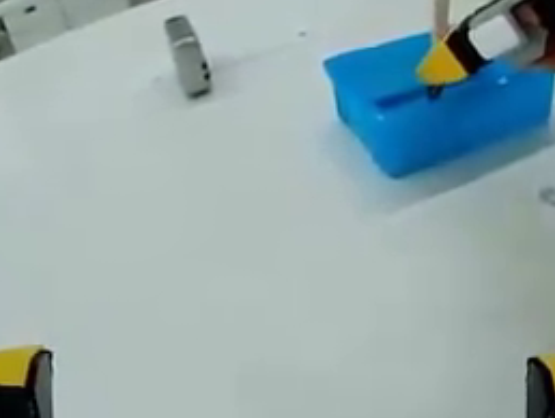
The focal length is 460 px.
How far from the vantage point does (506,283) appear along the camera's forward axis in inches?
8.95

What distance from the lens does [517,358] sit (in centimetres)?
19.3

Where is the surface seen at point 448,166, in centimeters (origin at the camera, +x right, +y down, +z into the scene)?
(12.3, -2.8, 31.1)

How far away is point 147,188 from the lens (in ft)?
1.23

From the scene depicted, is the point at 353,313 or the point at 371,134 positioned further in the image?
the point at 371,134

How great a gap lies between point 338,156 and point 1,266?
299mm

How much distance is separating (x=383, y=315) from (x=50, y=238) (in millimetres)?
274

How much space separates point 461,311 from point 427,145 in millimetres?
123

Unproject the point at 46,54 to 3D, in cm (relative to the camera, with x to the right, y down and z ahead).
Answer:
(-49.2, -30.4, 82.6)

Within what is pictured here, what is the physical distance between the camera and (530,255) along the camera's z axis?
0.24 m

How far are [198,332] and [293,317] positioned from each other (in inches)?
2.17

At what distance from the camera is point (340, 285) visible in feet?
0.85

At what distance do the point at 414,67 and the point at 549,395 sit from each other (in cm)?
35.3

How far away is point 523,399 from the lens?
17.7 cm

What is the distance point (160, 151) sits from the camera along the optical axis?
1.366 feet

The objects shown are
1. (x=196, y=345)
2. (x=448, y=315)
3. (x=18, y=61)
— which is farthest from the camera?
(x=18, y=61)

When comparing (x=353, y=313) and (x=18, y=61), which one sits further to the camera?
(x=18, y=61)

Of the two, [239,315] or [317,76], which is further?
[317,76]

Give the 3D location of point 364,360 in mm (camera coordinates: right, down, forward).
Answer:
(43, 78, 218)

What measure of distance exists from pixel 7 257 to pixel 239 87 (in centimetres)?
30.0

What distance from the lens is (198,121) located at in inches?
17.54

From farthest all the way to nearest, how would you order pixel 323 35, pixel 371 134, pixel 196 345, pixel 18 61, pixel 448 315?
pixel 18 61
pixel 323 35
pixel 371 134
pixel 196 345
pixel 448 315

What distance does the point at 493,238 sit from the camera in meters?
0.25
